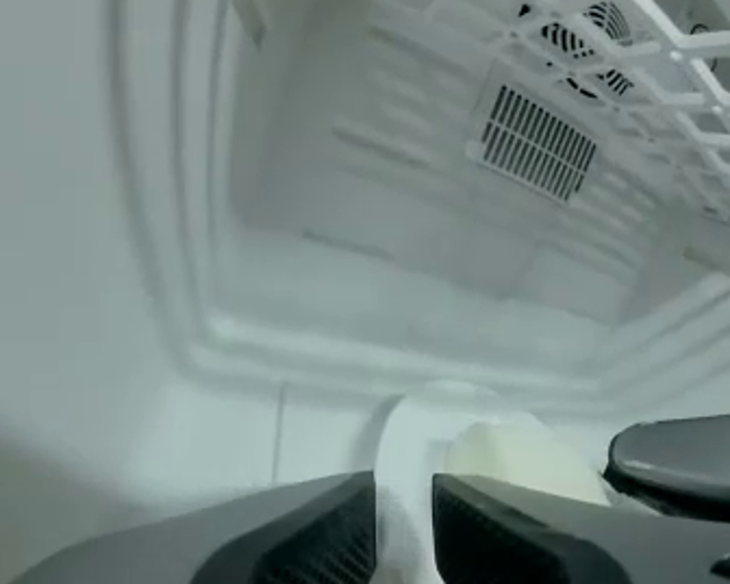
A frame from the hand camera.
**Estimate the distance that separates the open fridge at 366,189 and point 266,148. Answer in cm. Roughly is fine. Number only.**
6

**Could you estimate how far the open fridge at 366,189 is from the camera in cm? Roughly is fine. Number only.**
19

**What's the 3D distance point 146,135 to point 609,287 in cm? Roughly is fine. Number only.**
32

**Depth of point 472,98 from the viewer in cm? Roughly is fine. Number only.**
17

